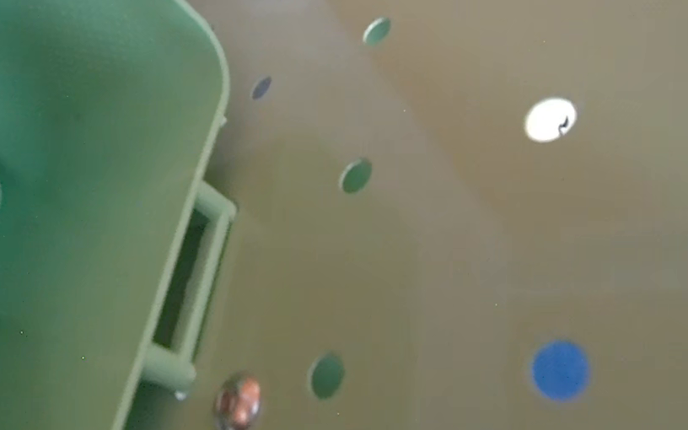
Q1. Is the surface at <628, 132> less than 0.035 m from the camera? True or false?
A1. False.

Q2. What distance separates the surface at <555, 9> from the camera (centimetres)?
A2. ~9.7 cm.

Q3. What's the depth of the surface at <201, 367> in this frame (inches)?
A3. ~4.0 in.

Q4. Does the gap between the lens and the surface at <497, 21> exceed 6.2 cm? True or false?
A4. True.

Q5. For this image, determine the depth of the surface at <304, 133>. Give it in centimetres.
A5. ~11.9 cm.

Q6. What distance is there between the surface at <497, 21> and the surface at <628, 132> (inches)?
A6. ~1.3 in.

